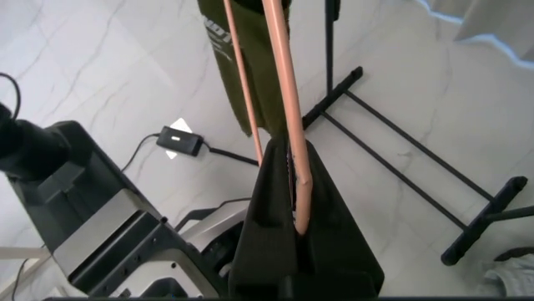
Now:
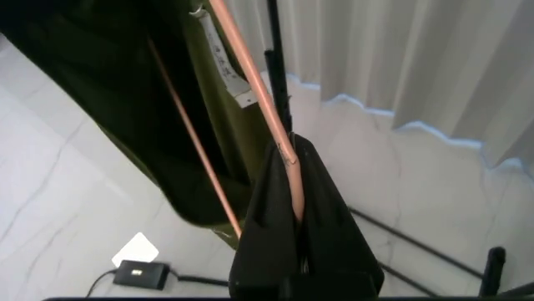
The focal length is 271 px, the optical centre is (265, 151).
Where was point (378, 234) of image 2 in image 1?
[400, 144]
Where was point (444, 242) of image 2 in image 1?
[466, 164]
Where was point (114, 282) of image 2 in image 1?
[157, 143]
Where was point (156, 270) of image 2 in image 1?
[192, 139]
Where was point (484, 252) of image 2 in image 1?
[504, 178]
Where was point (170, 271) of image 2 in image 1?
[204, 142]
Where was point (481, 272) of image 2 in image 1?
[493, 195]
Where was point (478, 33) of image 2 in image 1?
out of view
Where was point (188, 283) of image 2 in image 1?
[218, 155]
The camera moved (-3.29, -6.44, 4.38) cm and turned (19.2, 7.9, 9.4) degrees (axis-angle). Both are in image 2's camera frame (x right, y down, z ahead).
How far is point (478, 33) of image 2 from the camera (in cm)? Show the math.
Match in image 1: out of view, so can't triangulate
Depth ≈ 91.0 cm
